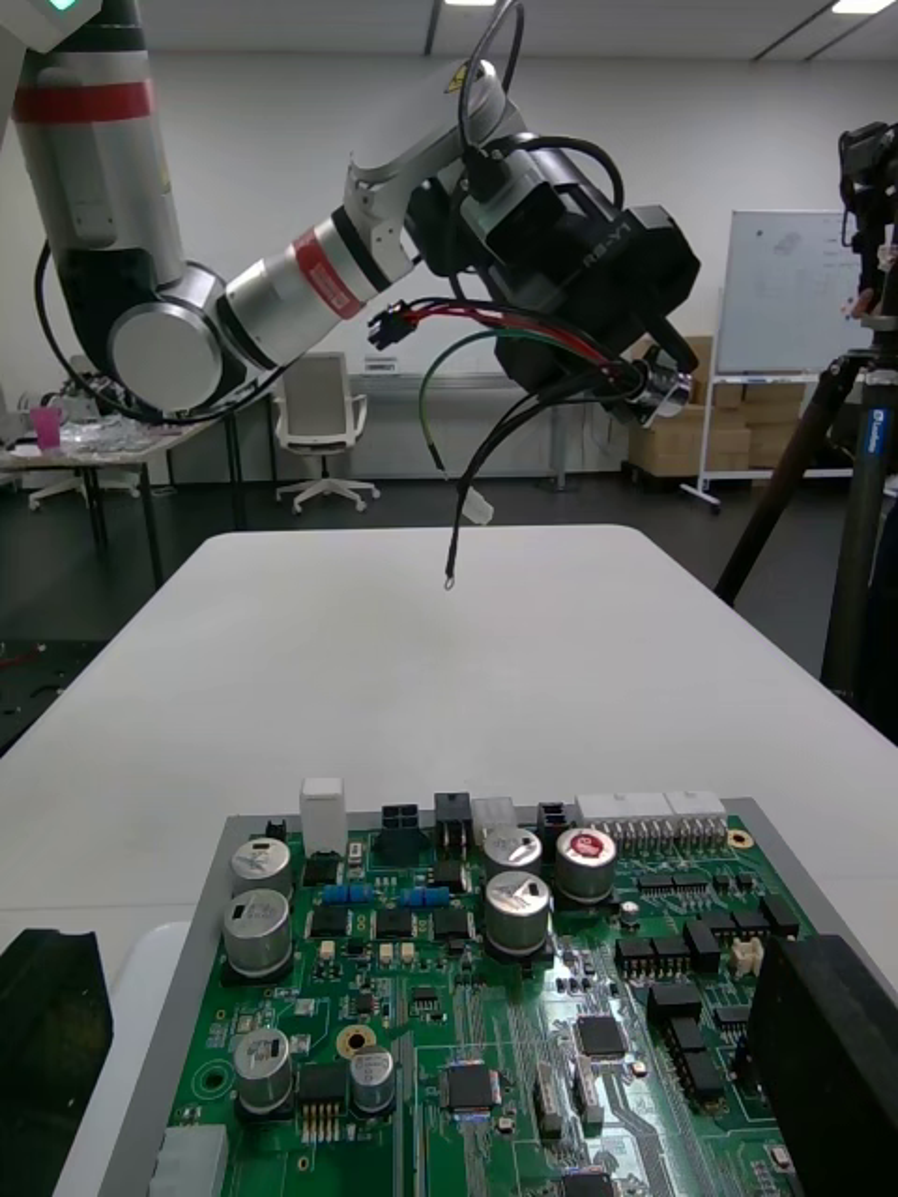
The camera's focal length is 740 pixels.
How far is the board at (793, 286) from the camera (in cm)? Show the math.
True span ≈ 84.1 cm
Edges: (793, 212), (793, 371)
Span in the image = 371 - 212 = 159 px
Distance from the camera = focal length * true span / span in the image = 740 * 84.1 / 159 = 391.4 cm
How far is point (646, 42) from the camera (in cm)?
418.5
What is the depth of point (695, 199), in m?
4.61
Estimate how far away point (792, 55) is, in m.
4.36
